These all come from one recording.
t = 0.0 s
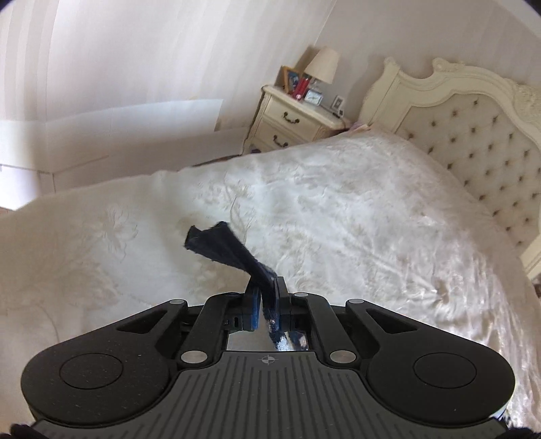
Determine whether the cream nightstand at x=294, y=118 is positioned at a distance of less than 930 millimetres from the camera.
No.

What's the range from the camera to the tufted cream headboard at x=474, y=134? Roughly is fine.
I'd say 1076 millimetres.

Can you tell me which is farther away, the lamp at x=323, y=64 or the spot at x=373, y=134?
That would be the lamp at x=323, y=64.

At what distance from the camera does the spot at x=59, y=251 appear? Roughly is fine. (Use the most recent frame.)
Maybe 200 millimetres.

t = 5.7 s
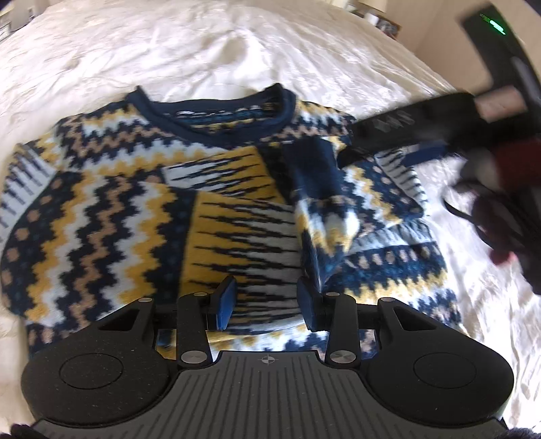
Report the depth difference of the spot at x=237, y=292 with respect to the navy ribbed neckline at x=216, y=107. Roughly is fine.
Depth difference is -106 millimetres.

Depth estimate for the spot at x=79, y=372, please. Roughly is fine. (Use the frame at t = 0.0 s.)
About 44 millimetres.

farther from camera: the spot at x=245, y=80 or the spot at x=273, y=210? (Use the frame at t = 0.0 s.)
I think the spot at x=245, y=80.

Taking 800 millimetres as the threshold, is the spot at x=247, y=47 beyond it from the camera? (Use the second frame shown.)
No.

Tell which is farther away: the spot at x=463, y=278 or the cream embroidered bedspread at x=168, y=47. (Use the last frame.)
the cream embroidered bedspread at x=168, y=47

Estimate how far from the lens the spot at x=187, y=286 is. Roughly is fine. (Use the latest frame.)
Somewhere near 149 millimetres.

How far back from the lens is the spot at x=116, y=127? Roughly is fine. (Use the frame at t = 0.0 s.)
About 891 millimetres from the camera.

